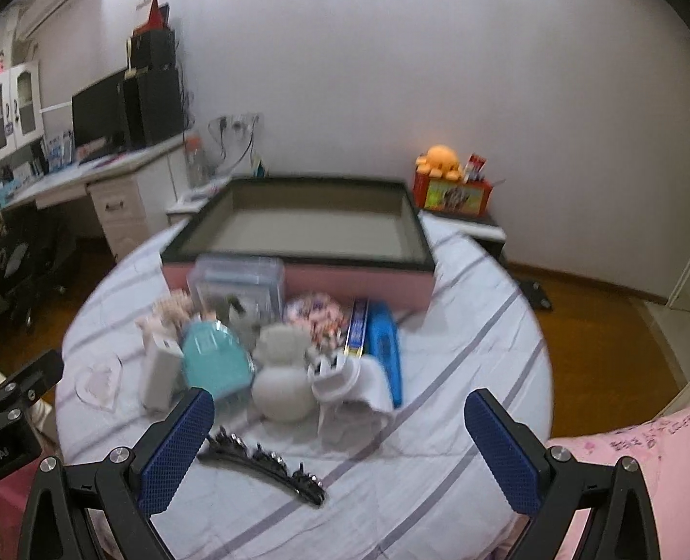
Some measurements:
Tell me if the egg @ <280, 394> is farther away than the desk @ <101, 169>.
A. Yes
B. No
B
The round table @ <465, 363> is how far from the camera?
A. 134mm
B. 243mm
B
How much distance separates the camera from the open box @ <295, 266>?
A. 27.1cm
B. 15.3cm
A
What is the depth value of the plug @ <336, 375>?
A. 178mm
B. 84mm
A
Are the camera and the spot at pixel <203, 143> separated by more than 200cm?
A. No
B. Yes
A
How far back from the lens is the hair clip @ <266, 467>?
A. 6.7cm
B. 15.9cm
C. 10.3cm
B
